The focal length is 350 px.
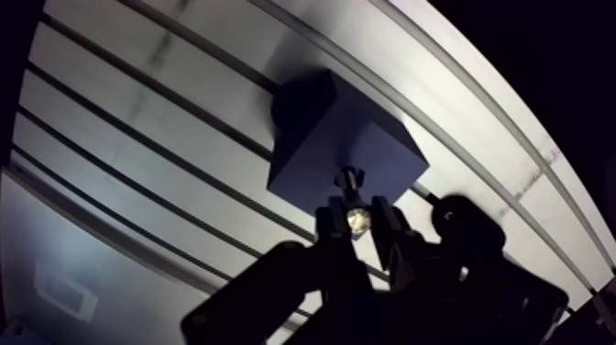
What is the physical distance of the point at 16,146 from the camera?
11.54 inches

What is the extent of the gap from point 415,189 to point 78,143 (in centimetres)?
31.9

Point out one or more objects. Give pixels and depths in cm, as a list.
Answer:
- bolt [350, 183]: 19.7 cm
- blue block [312, 138]: 20.3 cm

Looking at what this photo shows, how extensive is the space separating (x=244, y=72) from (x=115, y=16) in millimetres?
117

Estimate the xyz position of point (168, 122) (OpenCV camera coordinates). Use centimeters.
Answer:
(-10.5, -4.4, 27.6)

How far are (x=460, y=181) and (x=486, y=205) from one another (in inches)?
1.79

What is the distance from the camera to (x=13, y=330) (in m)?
0.426

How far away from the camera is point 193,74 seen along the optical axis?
256 millimetres

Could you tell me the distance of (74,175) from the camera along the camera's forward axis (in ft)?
1.000

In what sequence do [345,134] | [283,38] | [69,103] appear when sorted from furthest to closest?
[69,103], [283,38], [345,134]

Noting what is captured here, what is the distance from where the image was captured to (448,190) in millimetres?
301

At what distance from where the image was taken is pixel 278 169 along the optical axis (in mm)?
222

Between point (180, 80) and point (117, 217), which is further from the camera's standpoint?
point (117, 217)

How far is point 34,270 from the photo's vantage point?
36.9cm

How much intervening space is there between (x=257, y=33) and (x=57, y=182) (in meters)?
0.259

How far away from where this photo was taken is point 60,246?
1.117 feet

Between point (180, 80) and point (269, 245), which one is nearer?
point (180, 80)

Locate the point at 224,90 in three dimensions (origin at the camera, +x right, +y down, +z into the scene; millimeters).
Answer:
(-54, -66, 262)
